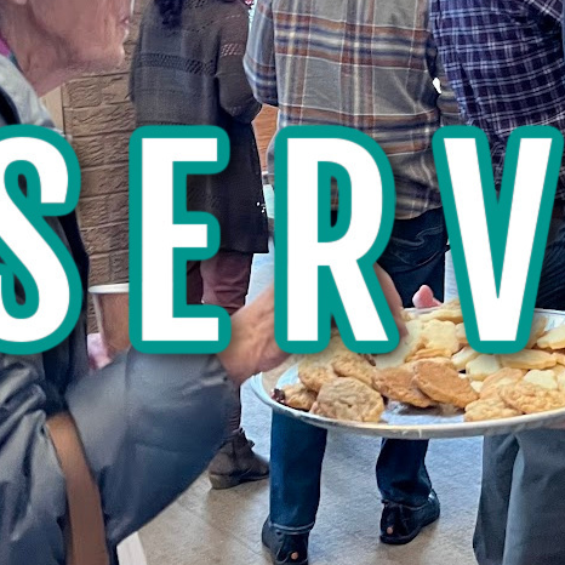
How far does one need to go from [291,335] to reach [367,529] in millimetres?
2493

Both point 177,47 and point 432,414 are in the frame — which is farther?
point 177,47

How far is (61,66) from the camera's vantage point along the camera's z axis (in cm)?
132

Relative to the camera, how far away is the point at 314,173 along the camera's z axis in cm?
149

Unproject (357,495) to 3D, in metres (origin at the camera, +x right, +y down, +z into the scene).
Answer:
(0.21, 0.58, 3.83)

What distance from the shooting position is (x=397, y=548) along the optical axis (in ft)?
11.3

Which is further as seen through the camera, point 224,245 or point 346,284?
point 224,245

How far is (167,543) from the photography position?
355cm

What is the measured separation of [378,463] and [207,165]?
2.08 metres

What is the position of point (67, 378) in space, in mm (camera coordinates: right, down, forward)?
(-178, 80, 1164)

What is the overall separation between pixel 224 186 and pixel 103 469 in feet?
9.26

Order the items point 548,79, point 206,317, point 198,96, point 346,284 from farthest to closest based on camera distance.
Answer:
point 198,96 > point 548,79 > point 346,284 > point 206,317

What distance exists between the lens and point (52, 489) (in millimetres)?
1024

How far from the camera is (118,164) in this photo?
167 inches

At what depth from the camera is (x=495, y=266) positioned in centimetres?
153

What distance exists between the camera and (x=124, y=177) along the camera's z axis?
4.31 meters

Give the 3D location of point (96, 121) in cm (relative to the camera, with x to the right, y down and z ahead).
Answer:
(-55, -48, 415)

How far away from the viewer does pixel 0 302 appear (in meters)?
1.05

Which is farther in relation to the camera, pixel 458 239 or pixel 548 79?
pixel 548 79

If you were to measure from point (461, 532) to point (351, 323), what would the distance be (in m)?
2.25

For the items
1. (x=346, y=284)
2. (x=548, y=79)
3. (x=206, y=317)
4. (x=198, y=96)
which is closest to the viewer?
(x=206, y=317)

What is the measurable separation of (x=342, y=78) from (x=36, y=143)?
2.14 m

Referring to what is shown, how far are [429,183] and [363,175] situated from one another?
4.15 feet
